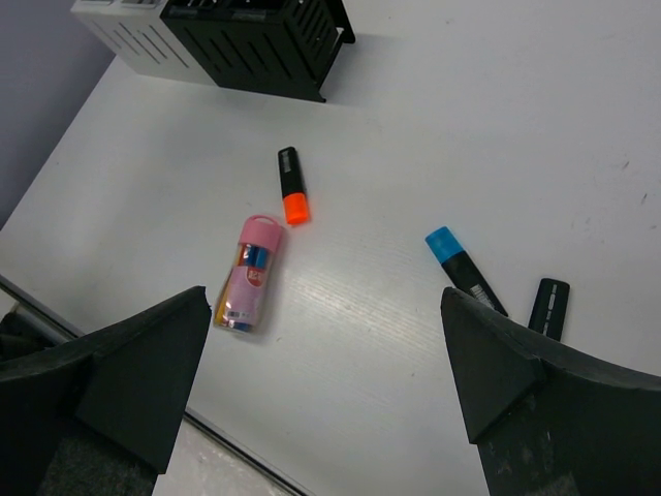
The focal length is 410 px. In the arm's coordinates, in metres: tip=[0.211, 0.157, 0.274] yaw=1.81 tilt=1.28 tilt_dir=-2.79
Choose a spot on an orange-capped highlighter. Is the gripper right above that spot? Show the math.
Orange-capped highlighter: pixel (294, 200)
Going straight down, the gripper lands at: (428, 366)
Gap right in the image ~ -0.137 m
Gap up in the image ~ 0.185 m
Image right, in the arm's axes = (cos(yaw), sin(yaw)) = (cos(1.81), sin(1.81)) = (-0.237, 0.972)
Image up, in the arm's axes = (-sin(yaw), cos(yaw)) = (-0.972, -0.237)
Move = gap right * image right + gap up * image up = -0.137 * (-0.237, 0.972) + 0.185 * (-0.972, -0.237) = (-0.147, -0.177) m
New position = tip + move = (0.211, 0.157) + (-0.147, -0.177) = (0.064, -0.020) m
Length of the move = sqrt((-0.147)**2 + (-0.177)**2) = 0.230 m
Lined up (within 0.02 m)? 0.230 >= 0.02, so no
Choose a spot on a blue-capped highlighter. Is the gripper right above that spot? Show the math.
Blue-capped highlighter: pixel (448, 252)
Going straight down, the gripper lands at: (428, 366)
Gap right in the image ~ 0.028 m
Gap up in the image ~ 0.103 m
Image right, in the arm's axes = (cos(yaw), sin(yaw)) = (cos(1.81), sin(1.81)) = (-0.237, 0.972)
Image up, in the arm's axes = (-sin(yaw), cos(yaw)) = (-0.972, -0.237)
Move = gap right * image right + gap up * image up = 0.028 * (-0.237, 0.972) + 0.103 * (-0.972, -0.237) = (-0.107, 0.003) m
New position = tip + move = (0.211, 0.157) + (-0.107, 0.003) = (0.104, 0.160) m
Length of the move = sqrt((-0.107)**2 + 0.003**2) = 0.107 m
Lined up (within 0.02 m)? 0.107 >= 0.02, so no
